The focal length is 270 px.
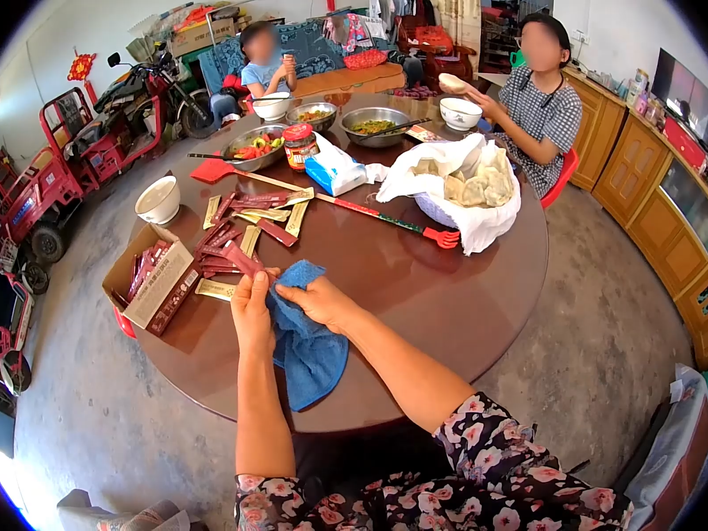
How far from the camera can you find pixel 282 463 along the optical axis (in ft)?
0.88

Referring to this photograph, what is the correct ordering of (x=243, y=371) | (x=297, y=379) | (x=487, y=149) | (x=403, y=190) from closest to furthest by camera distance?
(x=243, y=371), (x=297, y=379), (x=403, y=190), (x=487, y=149)

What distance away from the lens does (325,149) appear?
56.1 centimetres

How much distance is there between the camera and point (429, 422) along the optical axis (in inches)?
11.45

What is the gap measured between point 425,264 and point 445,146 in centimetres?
25.7

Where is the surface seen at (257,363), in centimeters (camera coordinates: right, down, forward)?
(-12.5, 12.7, 32.0)

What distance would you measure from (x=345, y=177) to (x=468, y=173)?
27.5 centimetres

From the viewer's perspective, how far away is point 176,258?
0.40 m

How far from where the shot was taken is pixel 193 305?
480 millimetres

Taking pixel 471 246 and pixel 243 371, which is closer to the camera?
pixel 243 371

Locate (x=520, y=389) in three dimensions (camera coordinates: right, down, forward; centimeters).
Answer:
(62.3, 46.2, 79.3)

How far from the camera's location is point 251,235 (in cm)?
50.6

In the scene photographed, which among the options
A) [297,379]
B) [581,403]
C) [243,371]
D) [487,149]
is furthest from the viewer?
[581,403]

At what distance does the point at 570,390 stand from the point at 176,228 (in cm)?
145.5

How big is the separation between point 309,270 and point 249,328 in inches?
4.37

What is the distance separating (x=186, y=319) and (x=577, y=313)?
4.544 ft

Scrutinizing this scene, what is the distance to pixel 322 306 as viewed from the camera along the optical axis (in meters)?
0.35

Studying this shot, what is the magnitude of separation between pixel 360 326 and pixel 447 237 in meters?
0.25

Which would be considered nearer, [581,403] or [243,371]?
[243,371]

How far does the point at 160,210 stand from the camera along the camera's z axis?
1.761ft

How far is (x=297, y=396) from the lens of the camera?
33.5 cm

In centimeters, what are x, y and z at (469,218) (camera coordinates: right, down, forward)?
(17.9, -7.4, 39.0)

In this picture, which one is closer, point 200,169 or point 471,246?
point 471,246
